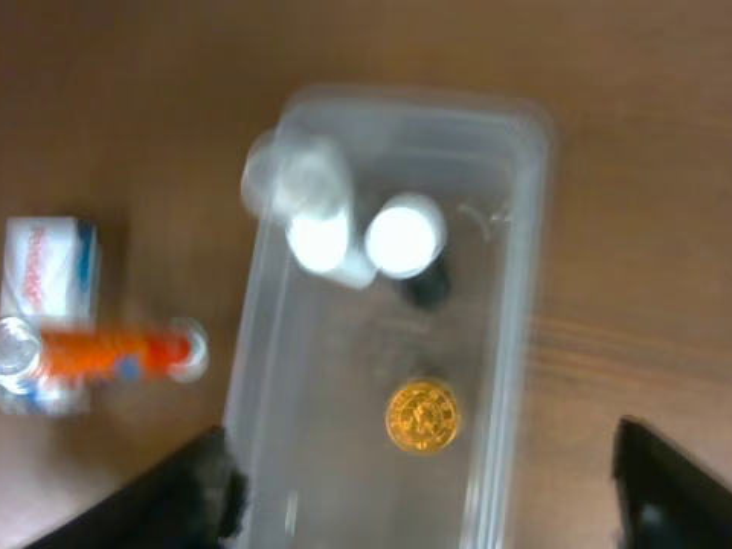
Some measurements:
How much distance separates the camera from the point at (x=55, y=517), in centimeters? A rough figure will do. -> Roughly 36 cm from the viewpoint.
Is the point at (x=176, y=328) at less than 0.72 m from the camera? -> Yes.
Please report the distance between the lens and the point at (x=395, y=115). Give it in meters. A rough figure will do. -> Looks like 0.25 m.
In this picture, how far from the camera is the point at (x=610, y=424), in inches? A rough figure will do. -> Maybe 12 in.
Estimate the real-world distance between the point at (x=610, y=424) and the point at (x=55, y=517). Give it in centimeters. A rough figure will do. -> It comes to 38 cm.
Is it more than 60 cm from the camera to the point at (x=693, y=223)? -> No.
